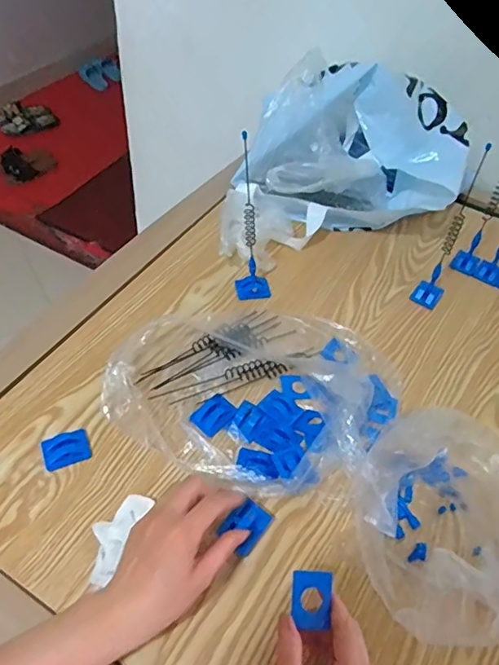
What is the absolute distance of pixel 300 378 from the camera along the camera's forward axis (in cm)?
60.7

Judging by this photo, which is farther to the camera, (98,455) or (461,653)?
(98,455)

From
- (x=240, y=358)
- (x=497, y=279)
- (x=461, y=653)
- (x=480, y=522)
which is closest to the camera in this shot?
(x=461, y=653)

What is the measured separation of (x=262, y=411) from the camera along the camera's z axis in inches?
22.59

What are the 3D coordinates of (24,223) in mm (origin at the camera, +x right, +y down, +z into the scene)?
(-838, -405, 1932)

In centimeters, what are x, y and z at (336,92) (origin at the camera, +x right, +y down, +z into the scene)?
(12.5, -34.5, 74.6)

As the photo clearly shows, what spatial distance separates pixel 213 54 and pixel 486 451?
1013 millimetres

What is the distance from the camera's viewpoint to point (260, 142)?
78.1 cm

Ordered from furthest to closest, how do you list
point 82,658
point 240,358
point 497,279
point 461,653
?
point 497,279
point 240,358
point 461,653
point 82,658

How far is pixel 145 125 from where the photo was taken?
1306 mm

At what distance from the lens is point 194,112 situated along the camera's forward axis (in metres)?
1.248

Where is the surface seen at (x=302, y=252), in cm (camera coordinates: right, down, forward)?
(7.8, -11.8, 76.3)

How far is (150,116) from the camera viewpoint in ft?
4.215

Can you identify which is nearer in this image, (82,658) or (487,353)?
(82,658)

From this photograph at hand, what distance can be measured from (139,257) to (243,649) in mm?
499

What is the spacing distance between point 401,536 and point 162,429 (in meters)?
0.263

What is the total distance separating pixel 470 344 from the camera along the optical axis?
66.7cm

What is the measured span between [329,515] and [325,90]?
58.4cm

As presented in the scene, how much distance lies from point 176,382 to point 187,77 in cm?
89.9

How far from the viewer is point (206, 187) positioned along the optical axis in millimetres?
855

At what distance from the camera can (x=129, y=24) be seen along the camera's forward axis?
1.156m

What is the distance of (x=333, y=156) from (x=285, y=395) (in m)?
0.360

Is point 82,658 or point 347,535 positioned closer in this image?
point 82,658
